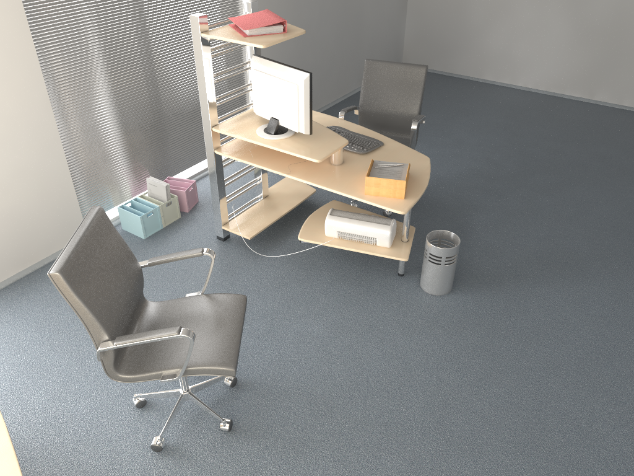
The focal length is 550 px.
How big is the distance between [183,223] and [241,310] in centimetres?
182

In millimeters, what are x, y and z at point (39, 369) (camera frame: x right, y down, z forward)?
(-1517, 719, 3000)

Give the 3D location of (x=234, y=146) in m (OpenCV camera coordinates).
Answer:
(-0.55, -0.61, 3.66)

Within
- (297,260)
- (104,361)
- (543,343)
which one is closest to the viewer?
(104,361)

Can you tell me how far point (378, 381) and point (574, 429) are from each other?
98 centimetres

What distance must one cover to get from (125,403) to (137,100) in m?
2.32

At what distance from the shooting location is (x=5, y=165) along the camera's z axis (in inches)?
132

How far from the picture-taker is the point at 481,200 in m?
4.53

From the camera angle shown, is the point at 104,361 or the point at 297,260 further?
the point at 297,260

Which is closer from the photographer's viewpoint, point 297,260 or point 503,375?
point 503,375

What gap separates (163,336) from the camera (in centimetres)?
213

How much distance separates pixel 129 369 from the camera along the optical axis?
235 cm

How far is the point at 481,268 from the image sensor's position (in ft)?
12.4

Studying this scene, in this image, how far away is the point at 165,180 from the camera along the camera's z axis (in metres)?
4.41

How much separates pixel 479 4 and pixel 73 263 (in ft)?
20.0

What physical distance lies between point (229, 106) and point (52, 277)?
3.25 m

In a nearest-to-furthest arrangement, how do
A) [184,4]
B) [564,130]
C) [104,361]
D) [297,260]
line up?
[104,361] → [297,260] → [184,4] → [564,130]

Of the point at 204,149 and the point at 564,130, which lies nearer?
the point at 204,149

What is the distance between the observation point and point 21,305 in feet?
11.3

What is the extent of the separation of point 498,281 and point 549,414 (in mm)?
1074

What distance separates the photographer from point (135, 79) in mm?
4038

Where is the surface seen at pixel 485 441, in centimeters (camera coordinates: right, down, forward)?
(81, 97, 263)

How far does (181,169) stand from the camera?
15.5 ft
